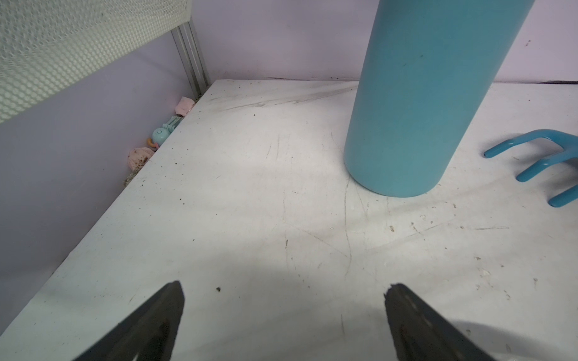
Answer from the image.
please estimate depth for point column 112, row 188
Options: 28.4 centimetres | 17.7 centimetres
28.4 centimetres
Does point column 393, row 90 fall at a range of less than 30 centimetres from the camera?
Options: No | Yes
Yes
Which one is more distant from the lens: point column 40, row 201 or point column 309, row 85?
Options: point column 40, row 201 | point column 309, row 85
point column 309, row 85
